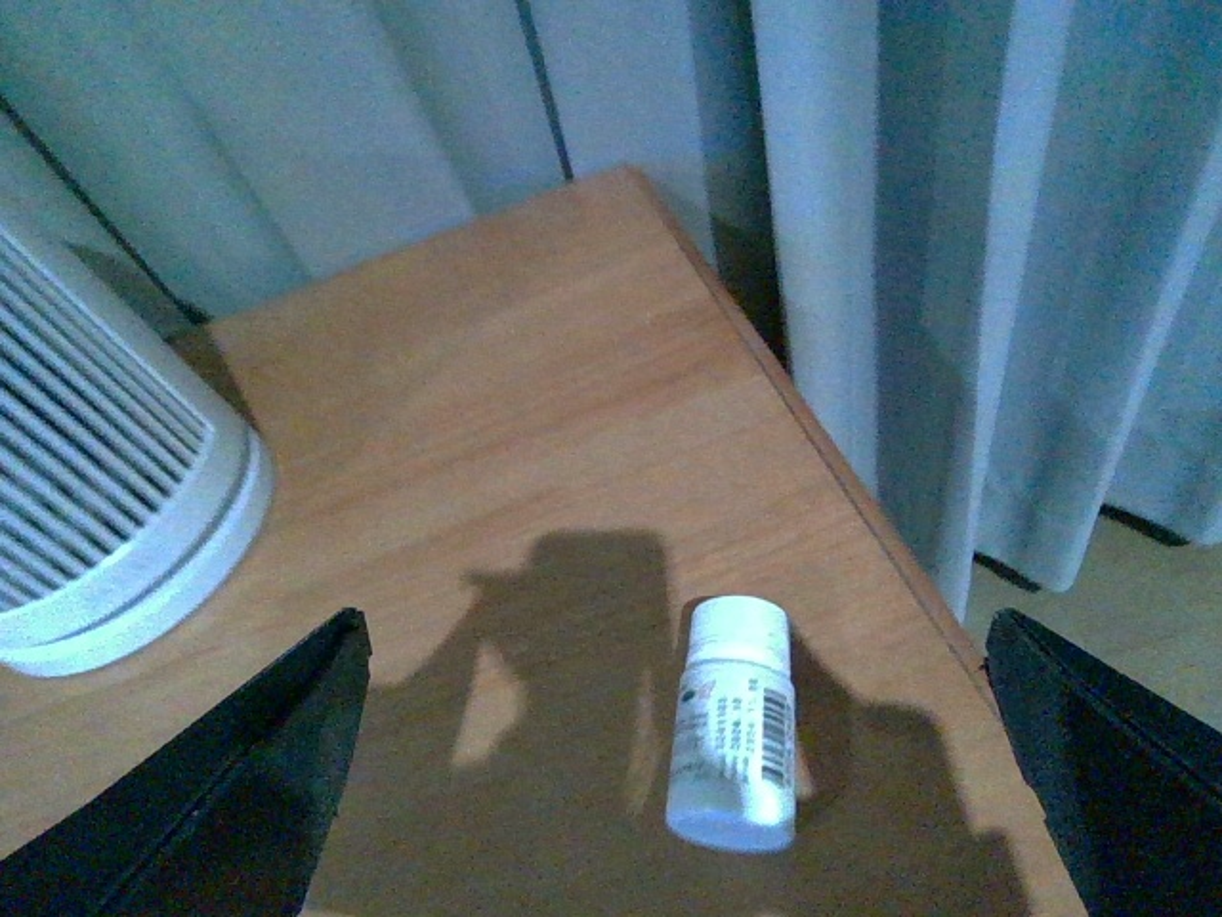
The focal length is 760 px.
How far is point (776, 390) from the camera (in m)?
0.290
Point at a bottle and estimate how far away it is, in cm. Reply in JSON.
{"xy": [736, 742], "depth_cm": 17.6}
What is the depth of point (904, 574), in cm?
22.8
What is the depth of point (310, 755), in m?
0.085
